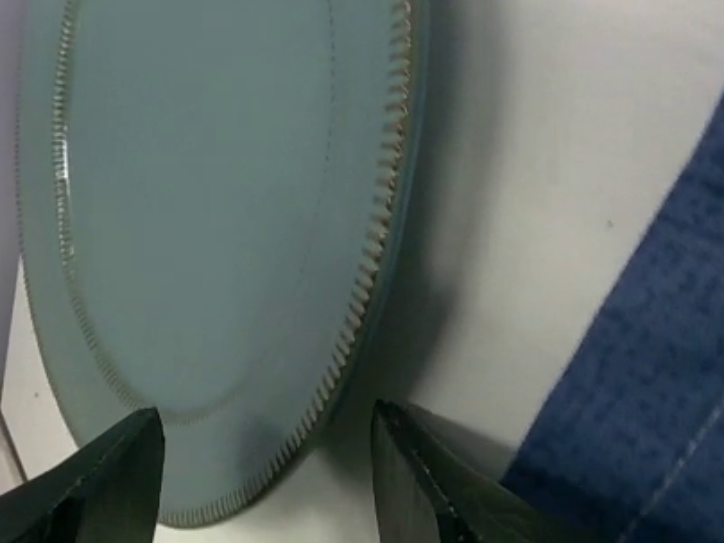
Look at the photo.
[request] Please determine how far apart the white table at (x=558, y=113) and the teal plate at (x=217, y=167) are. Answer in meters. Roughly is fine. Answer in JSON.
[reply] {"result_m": 0.10}
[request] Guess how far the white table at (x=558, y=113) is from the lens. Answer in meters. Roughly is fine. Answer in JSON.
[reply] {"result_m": 0.12}
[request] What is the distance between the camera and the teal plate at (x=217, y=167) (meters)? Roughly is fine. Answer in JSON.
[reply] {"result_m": 0.19}
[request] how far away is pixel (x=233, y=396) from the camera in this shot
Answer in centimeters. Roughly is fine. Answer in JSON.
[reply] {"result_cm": 18}
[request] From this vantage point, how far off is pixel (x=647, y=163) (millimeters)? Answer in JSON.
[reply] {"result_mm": 109}
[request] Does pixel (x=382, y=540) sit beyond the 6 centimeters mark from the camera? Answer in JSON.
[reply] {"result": true}
